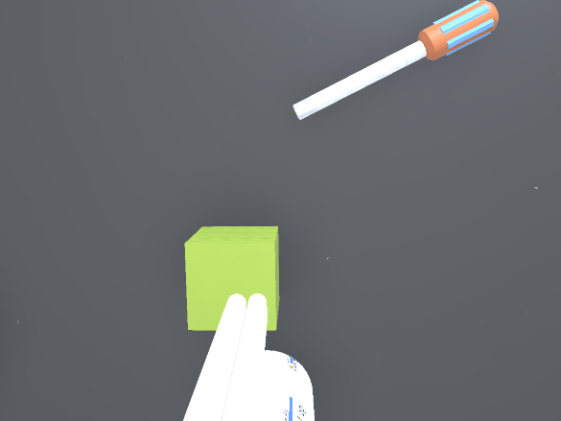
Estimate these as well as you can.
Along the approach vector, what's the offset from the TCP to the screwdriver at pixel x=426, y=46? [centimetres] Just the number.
9.8

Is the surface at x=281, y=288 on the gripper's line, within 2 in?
yes

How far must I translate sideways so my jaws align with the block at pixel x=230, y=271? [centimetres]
left: 1.4

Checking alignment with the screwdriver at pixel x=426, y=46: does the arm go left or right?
right

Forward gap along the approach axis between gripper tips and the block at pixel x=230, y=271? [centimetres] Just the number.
7.5

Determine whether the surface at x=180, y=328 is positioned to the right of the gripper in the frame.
no

